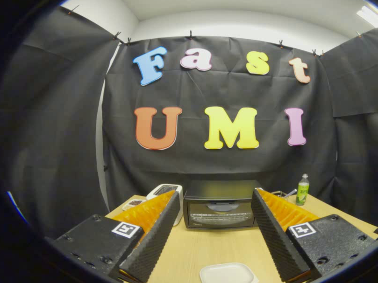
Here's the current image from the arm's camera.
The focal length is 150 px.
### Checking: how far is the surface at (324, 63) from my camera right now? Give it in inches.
31

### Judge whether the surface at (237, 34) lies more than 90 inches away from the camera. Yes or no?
no

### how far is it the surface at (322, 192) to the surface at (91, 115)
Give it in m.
1.77

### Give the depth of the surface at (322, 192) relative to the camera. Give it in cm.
75

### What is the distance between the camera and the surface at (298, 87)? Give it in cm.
86

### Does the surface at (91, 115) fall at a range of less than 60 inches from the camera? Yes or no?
yes

